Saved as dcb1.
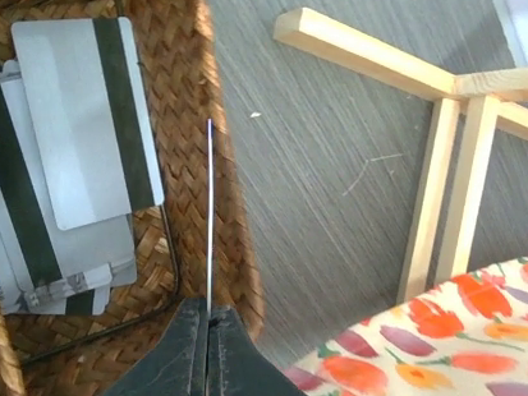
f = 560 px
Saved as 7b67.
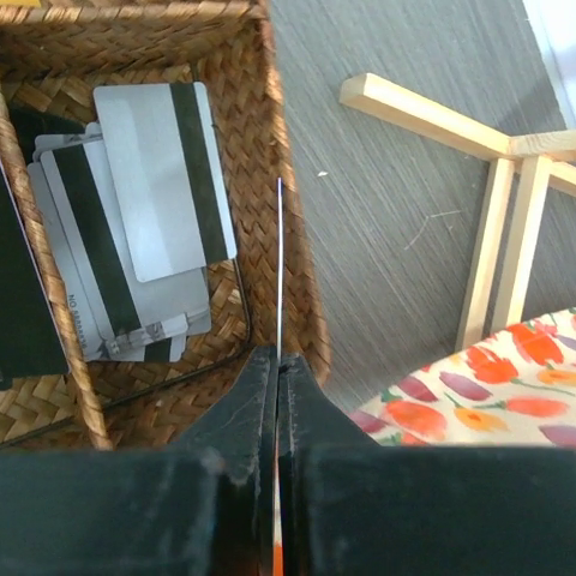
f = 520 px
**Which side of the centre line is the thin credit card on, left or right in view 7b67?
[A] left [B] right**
A

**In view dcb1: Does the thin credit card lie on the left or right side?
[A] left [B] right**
A

